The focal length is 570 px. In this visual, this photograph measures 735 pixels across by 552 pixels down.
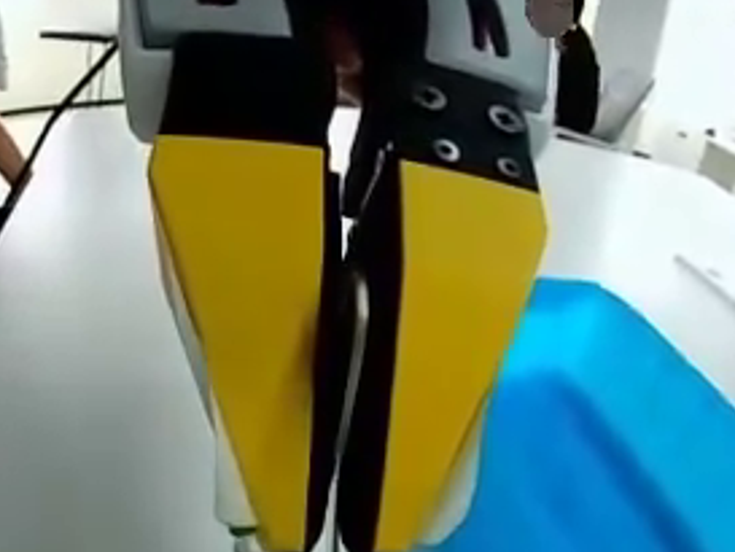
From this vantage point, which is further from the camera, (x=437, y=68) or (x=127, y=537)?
(x=127, y=537)

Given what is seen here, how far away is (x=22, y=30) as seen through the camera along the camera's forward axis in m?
3.405

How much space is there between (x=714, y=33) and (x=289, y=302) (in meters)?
5.465

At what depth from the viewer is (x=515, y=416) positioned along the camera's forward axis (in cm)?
23.3

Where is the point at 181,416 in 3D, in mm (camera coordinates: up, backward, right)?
(-52, -206, -71)

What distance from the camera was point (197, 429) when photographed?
20.0 cm

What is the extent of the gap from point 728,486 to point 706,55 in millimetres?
5241

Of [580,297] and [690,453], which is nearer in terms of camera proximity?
[690,453]

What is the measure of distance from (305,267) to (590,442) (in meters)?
0.205

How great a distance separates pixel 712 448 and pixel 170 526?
0.644ft

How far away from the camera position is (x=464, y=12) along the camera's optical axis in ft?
0.309

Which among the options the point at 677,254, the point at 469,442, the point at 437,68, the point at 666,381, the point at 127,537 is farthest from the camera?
the point at 677,254

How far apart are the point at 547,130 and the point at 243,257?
0.193 ft

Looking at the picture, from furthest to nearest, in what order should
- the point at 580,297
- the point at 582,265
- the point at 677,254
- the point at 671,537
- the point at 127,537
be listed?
the point at 677,254
the point at 582,265
the point at 580,297
the point at 671,537
the point at 127,537

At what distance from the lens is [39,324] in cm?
24.5

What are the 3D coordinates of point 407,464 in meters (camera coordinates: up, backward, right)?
(-0.020, -0.059, 0.005)

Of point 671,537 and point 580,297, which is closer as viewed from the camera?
point 671,537

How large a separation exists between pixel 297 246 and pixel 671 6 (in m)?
5.101

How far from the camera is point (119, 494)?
0.165 m

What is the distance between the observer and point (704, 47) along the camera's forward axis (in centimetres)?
403.5

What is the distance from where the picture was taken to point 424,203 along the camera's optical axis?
0.231 feet

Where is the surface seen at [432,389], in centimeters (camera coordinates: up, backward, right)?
(-1.2, -6.2, 0.7)

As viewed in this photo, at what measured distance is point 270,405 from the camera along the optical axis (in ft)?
0.188
